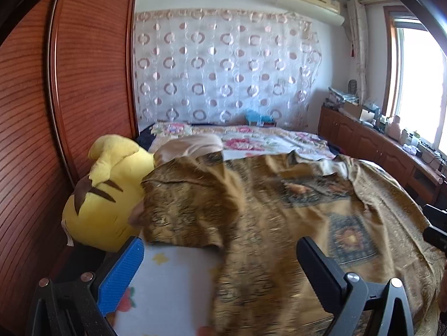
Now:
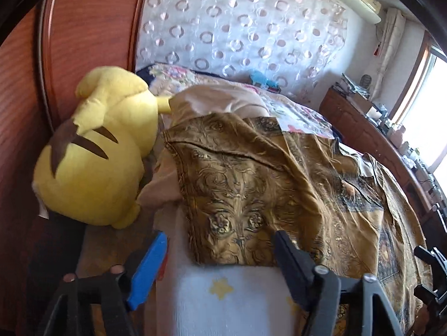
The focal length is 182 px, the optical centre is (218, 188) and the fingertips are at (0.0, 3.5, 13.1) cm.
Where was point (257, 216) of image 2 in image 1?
[191, 216]
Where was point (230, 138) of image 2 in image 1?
[182, 173]
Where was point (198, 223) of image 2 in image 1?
[147, 219]
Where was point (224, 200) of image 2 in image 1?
[161, 206]
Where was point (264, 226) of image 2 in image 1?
[194, 222]
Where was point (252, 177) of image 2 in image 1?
[186, 192]
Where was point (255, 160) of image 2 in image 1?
[190, 182]
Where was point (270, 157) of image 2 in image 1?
[205, 178]
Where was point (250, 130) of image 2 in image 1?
[193, 164]
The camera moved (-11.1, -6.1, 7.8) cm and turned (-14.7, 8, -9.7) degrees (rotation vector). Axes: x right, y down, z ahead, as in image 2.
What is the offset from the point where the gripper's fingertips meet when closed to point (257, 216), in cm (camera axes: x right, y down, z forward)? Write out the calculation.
Match in image 1: (191, 216)
Lens distortion: small
Without the rotation = (191, 216) rotated by (14.7, -8, 9.7) degrees = (164, 162)
Parallax in x = 164 - 257 = -93 px
Pixels from centre = 164 - 218 = -54 px
Depth = (focal length * move right - pixels from centre * move ahead) / parallax = (182 * (-11.1) - (-54) * 7.8) / (-93) = (-2020.2 - (-421.2)) / (-93) = -1599 / (-93) = 17.2 cm
Right of the camera = (x - centre x) * depth / focal length = (257 - 218) * 17.2 / 182 = 3.7 cm
Down from the camera = (y - centre y) * depth / focal length = (216 - 188) * 17.2 / 182 = 2.6 cm
Offset = (right, down, depth) - fingertips = (3.7, 2.6, 17.2) - (0.0, 3.5, 13.1) = (3.7, -0.9, 4.1) cm
If I closed now, would that point be between the fingertips? no
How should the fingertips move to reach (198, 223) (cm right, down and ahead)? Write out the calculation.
Match in image 1: (147, 219)
Lens distortion: too large to triangulate
Depth by eye ≈ 13.6 cm
Right of the camera = (x - centre x) * depth / focal length = (198 - 218) * 13.6 / 182 = -1.5 cm
Down from the camera = (y - centre y) * depth / focal length = (223 - 188) * 13.6 / 182 = 2.6 cm
Offset = (right, down, depth) - fingertips = (-1.5, 2.6, 13.6) - (0.0, 3.5, 13.1) = (-1.5, -0.9, 0.5) cm
If I closed now, would that point be between the fingertips? maybe
